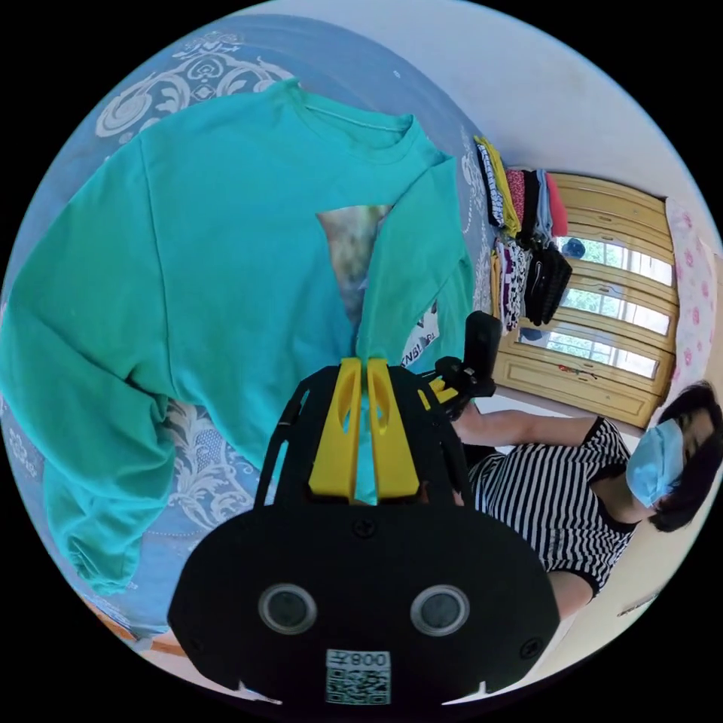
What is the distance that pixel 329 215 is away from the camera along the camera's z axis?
21.0cm

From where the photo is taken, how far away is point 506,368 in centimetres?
192.0

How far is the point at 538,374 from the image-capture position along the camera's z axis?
1.673 m

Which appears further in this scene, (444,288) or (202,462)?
(444,288)

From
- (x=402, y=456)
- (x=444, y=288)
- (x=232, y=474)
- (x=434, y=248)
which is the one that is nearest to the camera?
(x=402, y=456)

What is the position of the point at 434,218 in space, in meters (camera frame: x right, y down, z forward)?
(0.140, -0.301, 0.349)

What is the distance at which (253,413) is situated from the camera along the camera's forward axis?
0.639ft

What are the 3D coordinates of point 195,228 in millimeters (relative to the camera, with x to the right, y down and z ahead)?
(-141, -117, 119)

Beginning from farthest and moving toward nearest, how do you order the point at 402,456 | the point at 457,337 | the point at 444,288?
the point at 457,337 → the point at 444,288 → the point at 402,456

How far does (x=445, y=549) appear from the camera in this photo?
0.041 m

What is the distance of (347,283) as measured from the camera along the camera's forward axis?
0.255 m

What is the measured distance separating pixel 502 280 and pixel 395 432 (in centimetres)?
98.9

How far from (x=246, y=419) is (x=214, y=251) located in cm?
16.0

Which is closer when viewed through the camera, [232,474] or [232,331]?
[232,331]

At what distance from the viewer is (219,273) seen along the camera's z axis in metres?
0.146

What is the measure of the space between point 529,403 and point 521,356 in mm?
492

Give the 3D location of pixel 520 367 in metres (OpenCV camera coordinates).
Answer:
(1.577, -0.021, 1.802)

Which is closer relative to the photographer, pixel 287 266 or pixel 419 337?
pixel 287 266

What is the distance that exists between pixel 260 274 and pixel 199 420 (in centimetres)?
15.2

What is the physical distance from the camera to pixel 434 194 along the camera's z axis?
13.02 inches

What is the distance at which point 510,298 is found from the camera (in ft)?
2.562

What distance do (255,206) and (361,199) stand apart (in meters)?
0.149

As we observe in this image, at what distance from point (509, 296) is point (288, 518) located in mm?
1049
